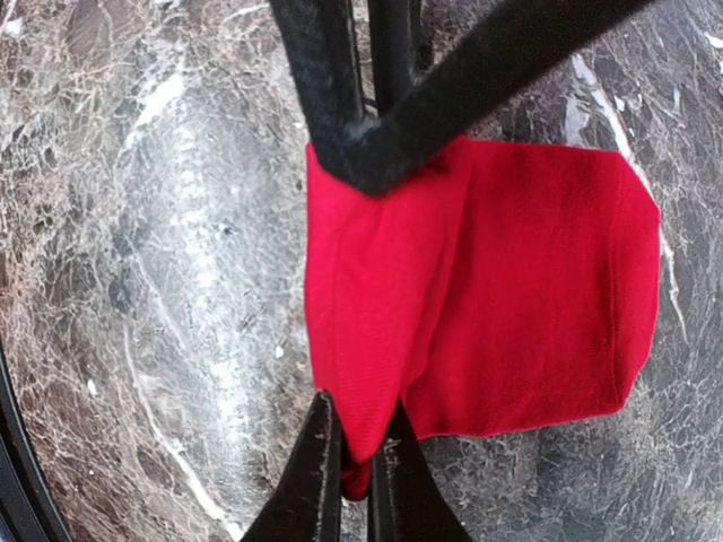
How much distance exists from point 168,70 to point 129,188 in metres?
0.037

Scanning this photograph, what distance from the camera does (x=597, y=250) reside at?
3.74 inches

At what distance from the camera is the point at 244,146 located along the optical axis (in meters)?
0.097

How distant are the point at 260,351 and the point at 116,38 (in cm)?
11.0

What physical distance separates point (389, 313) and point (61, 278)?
0.332 feet

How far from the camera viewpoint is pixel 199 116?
97 mm

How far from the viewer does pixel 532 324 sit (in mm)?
96

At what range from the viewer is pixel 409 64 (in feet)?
0.260

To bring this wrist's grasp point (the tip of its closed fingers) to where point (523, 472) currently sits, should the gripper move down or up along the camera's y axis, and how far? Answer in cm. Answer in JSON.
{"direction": "down", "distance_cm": 3.3}

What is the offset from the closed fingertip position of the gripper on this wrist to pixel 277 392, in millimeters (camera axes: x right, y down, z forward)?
(-21, 3, 20)

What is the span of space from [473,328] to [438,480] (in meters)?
0.049

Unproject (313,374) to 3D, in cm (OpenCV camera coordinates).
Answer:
(-0.9, 2.6, 9.7)

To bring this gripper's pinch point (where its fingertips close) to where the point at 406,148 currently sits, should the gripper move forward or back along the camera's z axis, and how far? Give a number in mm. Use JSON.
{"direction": "back", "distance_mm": 19}

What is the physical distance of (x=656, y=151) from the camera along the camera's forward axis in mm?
98

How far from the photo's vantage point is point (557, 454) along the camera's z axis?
0.337ft

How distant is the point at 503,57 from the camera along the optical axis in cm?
3.9

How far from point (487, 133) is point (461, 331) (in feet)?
0.178

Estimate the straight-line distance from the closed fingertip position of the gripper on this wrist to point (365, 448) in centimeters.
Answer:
1.5

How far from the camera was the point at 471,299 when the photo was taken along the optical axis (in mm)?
95

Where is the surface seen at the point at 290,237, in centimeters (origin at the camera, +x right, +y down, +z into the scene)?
(-1.5, -0.9, 9.9)

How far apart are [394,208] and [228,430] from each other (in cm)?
7.7

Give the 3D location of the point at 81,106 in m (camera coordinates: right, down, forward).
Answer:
(-0.086, -0.053, 0.096)
